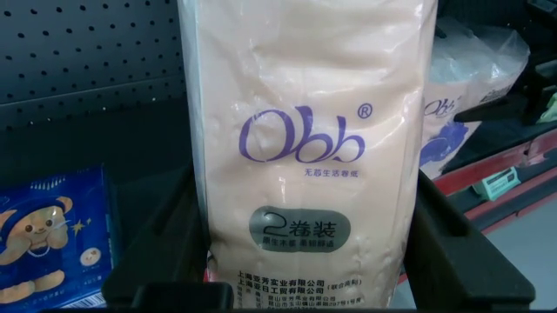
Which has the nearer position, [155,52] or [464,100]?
[464,100]

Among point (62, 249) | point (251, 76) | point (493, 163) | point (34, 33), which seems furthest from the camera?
point (493, 163)

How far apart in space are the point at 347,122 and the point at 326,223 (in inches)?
1.27

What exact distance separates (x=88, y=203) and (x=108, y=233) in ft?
0.15

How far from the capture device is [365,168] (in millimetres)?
87

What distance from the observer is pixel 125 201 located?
365 mm

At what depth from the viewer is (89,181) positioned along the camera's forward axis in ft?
1.03

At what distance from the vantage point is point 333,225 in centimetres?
9.1

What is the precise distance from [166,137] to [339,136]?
0.40 metres

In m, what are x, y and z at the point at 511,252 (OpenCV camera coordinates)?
(1.085, 0.423, 1.344)

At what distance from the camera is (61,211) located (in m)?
0.29

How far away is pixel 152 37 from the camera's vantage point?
16.46 inches

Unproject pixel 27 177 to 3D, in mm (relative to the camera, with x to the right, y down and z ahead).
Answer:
(-328, 21, 377)

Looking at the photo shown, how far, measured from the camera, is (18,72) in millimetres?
380

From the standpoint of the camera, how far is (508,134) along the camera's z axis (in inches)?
21.27

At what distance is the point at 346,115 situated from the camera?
8.3cm

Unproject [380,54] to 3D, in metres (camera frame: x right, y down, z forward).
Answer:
(0.028, -0.029, 0.079)

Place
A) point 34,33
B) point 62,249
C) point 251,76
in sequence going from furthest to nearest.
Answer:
1. point 34,33
2. point 62,249
3. point 251,76

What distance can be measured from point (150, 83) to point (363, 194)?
457mm

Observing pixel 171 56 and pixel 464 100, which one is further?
pixel 171 56

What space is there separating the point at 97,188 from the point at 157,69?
224mm

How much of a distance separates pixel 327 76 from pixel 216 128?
0.04 meters

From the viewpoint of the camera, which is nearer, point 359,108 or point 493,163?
point 359,108
